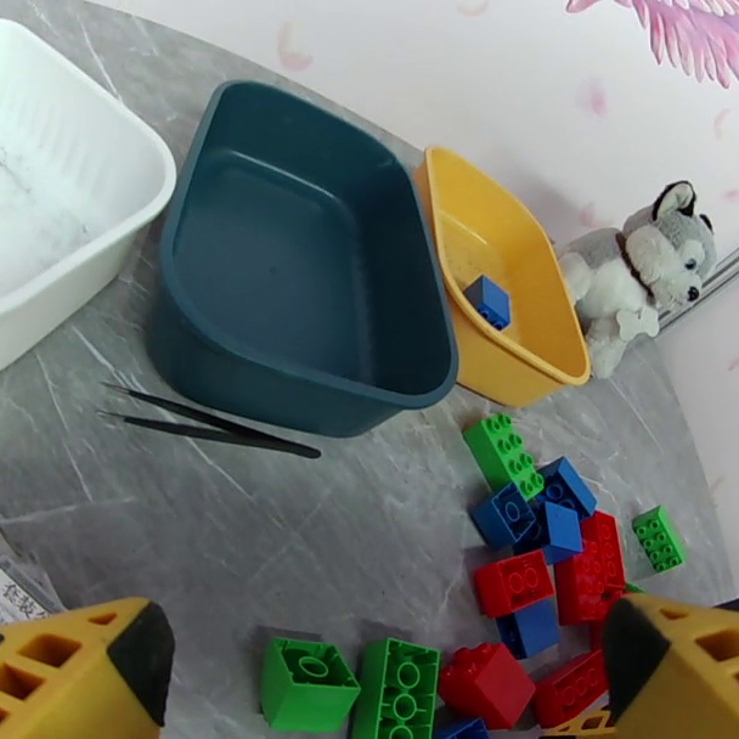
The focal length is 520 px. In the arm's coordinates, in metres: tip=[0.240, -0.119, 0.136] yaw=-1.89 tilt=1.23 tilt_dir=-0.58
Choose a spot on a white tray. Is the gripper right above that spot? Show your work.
White tray: pixel (27, 146)
Where the gripper would land: (204, 661)
Offset right in the image ≈ -0.193 m
Offset up in the image ≈ 0.239 m
Image right, in the arm's axes = (cos(yaw), sin(yaw)) = (cos(-1.89), sin(-1.89)) = (-0.314, -0.949)
Image up, in the arm's axes = (-sin(yaw), cos(yaw)) = (0.949, -0.314)
Move = offset right × image right + offset up × image up = -0.193 × (-0.314, -0.949) + 0.239 × (0.949, -0.314) = (0.287, 0.108) m
Goal = tip + move = (0.240, -0.119) + (0.287, 0.108) = (0.527, -0.011) m
Length of the move = √(0.287² + 0.108²) = 0.307 m
Lined up (within 0.02 m)? 0.307 ≥ 0.02, so no
